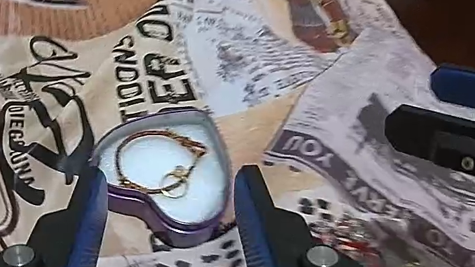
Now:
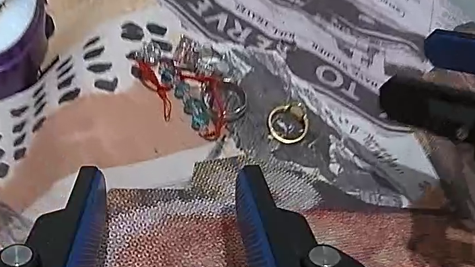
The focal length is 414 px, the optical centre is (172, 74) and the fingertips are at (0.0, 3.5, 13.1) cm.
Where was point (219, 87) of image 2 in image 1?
[366, 251]
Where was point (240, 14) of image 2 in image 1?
[375, 186]
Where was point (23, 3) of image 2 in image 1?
[210, 168]
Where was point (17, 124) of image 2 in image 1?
out of view
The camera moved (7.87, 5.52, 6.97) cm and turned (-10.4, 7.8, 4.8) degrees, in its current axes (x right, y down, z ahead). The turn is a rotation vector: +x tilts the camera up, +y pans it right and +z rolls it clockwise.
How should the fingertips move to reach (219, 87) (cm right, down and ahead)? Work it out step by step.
In image 1: (366, 251)
Lens distortion: too large to triangulate
Depth by eye ≈ 19.4 cm
Right of the camera = (x − centre x) × depth / focal length = (219 − 172) × 19.4 / 414 = 2.2 cm
Down from the camera = (y − centre y) × depth / focal length = (87 − 74) × 19.4 / 414 = 0.6 cm
From the fingertips = (right, down, depth) − fingertips = (2.2, 0.6, 19.4) − (0.0, 3.5, 13.1) = (2.2, -2.9, 6.3) cm
Between the fingers? no
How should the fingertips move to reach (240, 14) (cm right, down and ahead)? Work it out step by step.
In image 1: (375, 186)
Lens distortion: too large to triangulate
Depth by eye ≈ 23.7 cm
Right of the camera = (x − centre x) × depth / focal length = (240 − 172) × 23.7 / 414 = 3.9 cm
Down from the camera = (y − centre y) × depth / focal length = (14 − 74) × 23.7 / 414 = -3.4 cm
From the fingertips = (right, down, depth) − fingertips = (3.9, -3.4, 23.7) − (0.0, 3.5, 13.1) = (3.9, -6.9, 10.6) cm
Between the fingers? no
